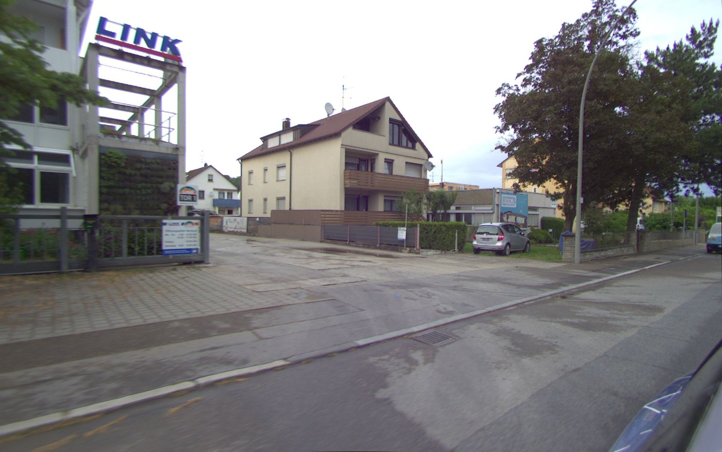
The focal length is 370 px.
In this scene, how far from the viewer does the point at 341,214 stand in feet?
79.1

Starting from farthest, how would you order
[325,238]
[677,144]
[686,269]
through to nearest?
[325,238] > [677,144] > [686,269]

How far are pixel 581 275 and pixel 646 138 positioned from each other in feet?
27.2

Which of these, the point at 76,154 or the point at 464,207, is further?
the point at 464,207

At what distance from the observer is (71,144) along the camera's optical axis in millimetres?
14009

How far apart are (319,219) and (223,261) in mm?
11159

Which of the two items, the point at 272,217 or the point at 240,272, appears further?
the point at 272,217

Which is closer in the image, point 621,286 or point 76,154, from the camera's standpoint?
point 621,286

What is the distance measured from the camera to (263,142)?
3457 cm

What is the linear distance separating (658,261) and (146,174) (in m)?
19.9

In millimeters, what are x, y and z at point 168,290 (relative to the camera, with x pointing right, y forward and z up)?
(-3726, 7416, -1321)

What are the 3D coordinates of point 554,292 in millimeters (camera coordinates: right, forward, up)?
(4525, 8526, -1543)

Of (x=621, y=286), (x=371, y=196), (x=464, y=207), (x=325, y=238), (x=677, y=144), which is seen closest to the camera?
(x=621, y=286)

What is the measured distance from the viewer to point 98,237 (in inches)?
444

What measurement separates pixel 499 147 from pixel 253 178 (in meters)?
21.9

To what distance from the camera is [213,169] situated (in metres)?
56.3

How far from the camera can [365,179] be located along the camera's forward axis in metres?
25.4

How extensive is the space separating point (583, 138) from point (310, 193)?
57.1 ft

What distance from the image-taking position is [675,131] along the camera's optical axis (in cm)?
1519

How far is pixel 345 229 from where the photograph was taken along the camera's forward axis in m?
21.7

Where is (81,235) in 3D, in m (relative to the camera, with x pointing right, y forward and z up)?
(-7.05, 9.58, -0.34)

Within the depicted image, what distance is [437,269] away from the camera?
1153 centimetres

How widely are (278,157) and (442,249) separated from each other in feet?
55.9
